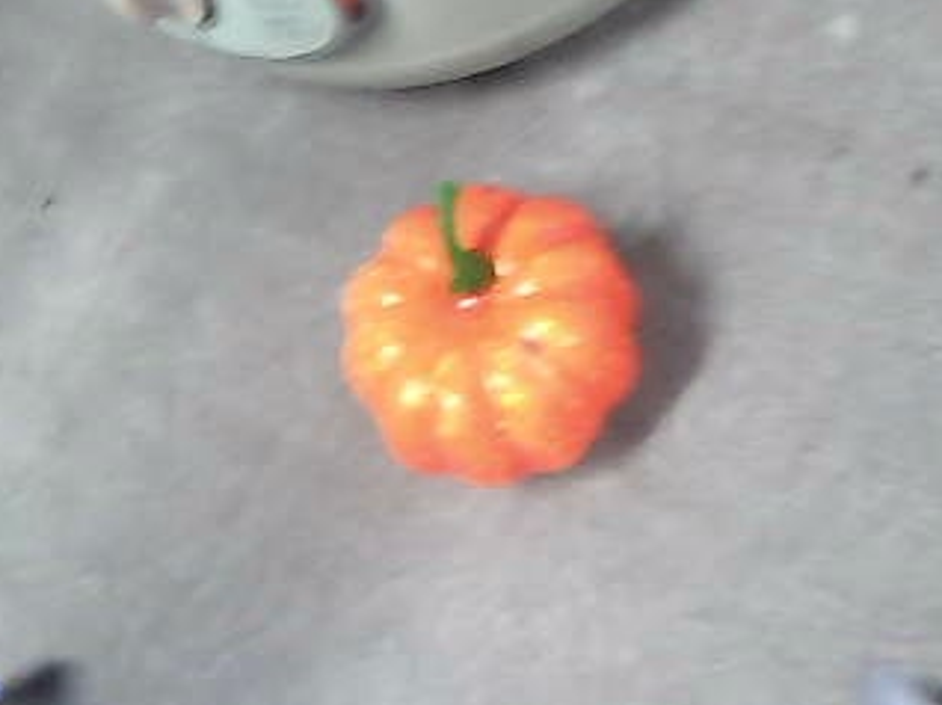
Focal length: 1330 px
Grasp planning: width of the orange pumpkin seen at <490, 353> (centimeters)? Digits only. 7.8
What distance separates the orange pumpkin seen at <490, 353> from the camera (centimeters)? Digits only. 34.3
